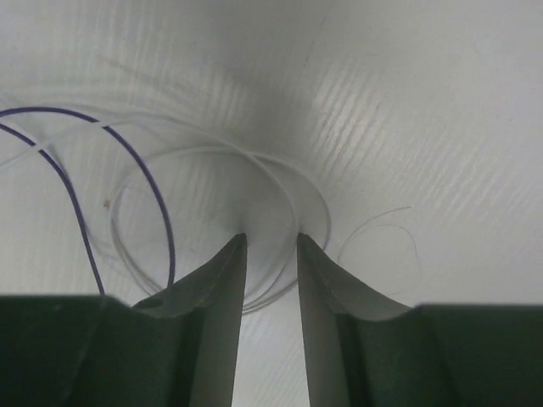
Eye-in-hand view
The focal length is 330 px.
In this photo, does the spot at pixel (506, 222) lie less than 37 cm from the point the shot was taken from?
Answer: yep
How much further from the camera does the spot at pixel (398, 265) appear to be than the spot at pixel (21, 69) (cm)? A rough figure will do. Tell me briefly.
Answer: 4 cm farther.
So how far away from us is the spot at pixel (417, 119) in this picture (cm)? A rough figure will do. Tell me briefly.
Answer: It's 15 cm away.
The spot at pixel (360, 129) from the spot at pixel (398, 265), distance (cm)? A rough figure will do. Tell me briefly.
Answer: About 8 cm, straight-line.
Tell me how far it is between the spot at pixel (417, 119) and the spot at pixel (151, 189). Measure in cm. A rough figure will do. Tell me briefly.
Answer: I get 12 cm.
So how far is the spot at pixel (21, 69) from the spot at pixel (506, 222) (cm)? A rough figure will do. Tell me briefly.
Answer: It comes to 23 cm.
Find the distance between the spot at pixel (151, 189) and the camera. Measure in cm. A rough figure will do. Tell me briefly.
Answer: Its depth is about 15 cm.
